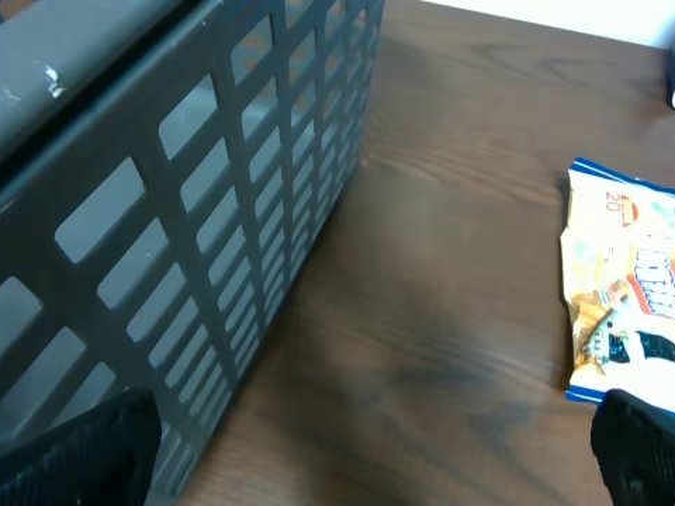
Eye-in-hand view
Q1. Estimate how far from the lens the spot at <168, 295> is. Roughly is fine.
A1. 16 cm.

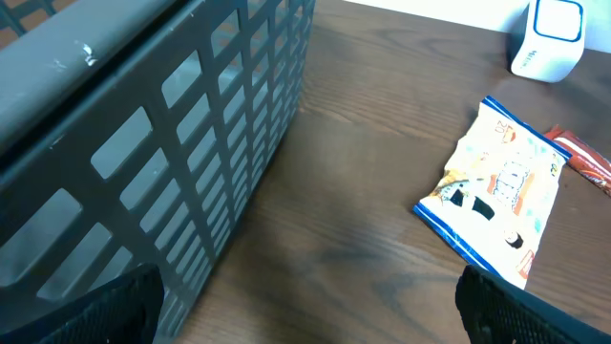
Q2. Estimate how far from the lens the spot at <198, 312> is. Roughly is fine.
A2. 29 cm.

